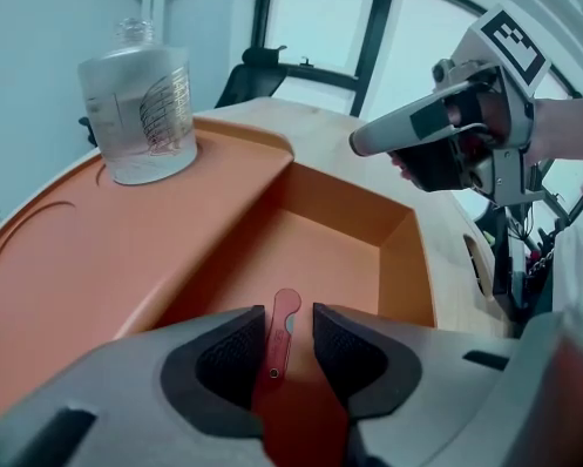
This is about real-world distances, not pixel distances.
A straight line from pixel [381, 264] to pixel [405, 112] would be 12.9 cm long.
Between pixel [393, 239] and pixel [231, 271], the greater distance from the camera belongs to pixel [393, 239].
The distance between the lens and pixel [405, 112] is 9.8 cm.
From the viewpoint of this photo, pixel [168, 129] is 7.6 cm away.
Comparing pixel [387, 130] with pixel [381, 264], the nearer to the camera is pixel [387, 130].
